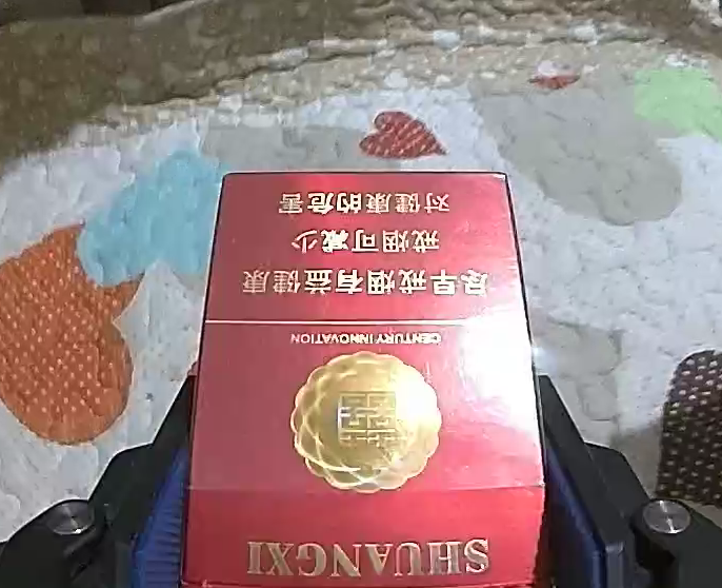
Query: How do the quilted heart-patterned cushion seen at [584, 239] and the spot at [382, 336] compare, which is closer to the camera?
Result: spot at [382, 336]
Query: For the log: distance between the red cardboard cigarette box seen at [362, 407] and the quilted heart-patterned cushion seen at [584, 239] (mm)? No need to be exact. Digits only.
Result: 215
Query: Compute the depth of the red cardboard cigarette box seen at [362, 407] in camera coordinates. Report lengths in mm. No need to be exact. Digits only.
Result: 96
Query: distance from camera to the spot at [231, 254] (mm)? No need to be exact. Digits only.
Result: 107
